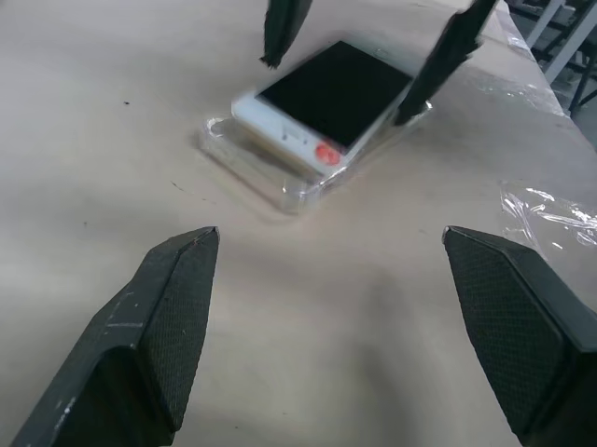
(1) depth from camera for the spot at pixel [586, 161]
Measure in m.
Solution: 0.210 m.
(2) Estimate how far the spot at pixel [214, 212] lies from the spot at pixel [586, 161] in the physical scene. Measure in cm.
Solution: 21.4 cm.
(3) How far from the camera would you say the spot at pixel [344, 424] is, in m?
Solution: 0.094 m.
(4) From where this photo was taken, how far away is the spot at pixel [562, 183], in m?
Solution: 0.189 m.
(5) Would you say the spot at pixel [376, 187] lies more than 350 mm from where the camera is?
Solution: No.
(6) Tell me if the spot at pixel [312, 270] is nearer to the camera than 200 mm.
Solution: Yes.
